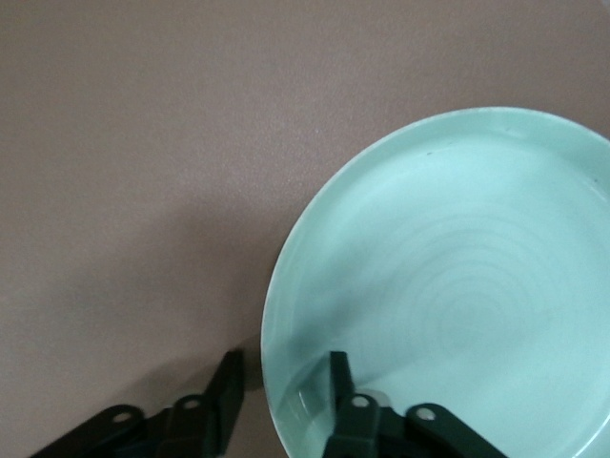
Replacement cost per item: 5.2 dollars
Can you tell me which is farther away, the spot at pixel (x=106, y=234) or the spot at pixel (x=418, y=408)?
the spot at pixel (x=106, y=234)
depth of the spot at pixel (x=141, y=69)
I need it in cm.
15 cm
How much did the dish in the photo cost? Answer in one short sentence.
I can't tell its price from the photo.
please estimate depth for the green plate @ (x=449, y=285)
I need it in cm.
16 cm
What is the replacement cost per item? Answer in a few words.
5.2 dollars
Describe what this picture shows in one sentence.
A pale mint-green plate sits on a plain brownish surface, with the two black fingers of a gripper at the bottom edge, one on each side of the plate's rim.
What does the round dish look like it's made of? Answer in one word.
Ceramic
